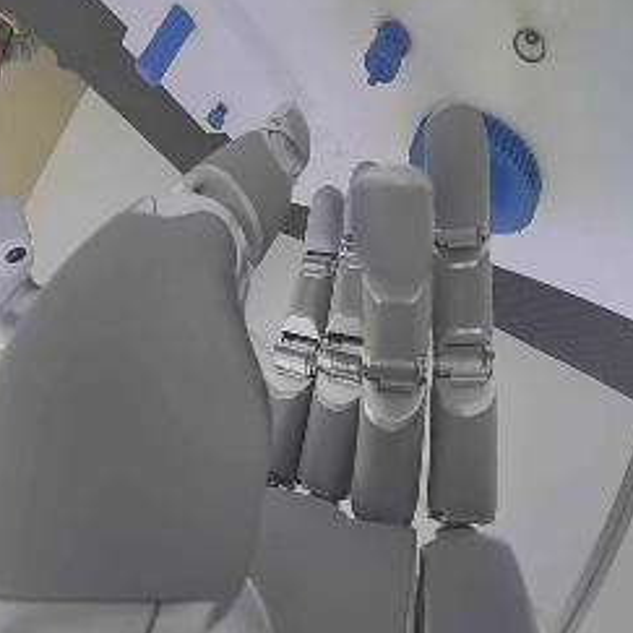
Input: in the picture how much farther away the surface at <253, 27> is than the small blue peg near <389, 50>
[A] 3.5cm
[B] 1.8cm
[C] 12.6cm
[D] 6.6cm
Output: A
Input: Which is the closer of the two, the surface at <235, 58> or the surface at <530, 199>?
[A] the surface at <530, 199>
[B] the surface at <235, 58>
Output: A
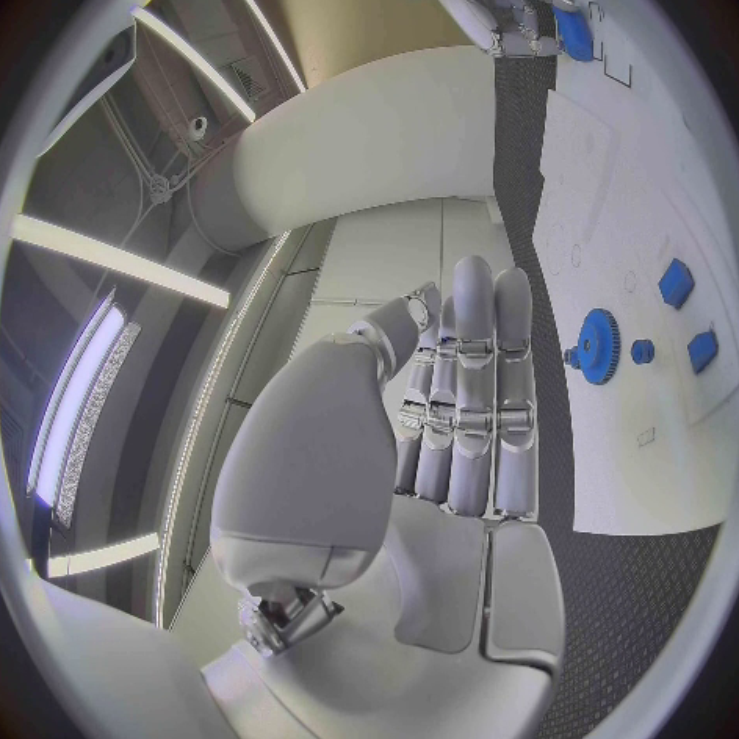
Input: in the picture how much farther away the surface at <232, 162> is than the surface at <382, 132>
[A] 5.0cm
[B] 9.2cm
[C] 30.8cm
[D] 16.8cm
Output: D
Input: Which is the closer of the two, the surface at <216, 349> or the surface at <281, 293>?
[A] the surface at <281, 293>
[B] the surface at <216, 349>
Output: B
